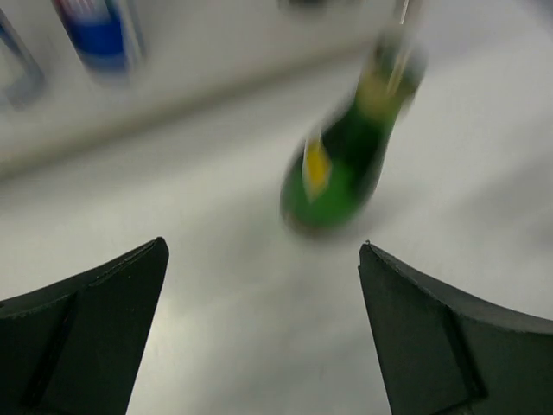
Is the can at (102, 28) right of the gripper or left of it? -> left
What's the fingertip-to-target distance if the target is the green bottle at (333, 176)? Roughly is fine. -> 4 inches
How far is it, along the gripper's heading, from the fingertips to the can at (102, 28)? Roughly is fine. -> 6 inches
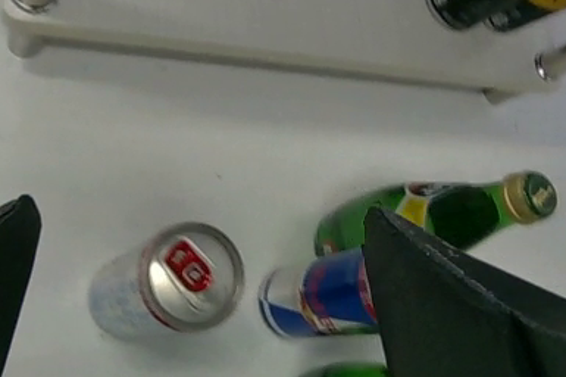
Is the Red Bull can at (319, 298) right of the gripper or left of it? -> right
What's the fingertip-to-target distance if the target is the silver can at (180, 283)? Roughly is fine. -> 5 inches
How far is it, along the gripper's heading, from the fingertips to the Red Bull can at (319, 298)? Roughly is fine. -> 3 inches
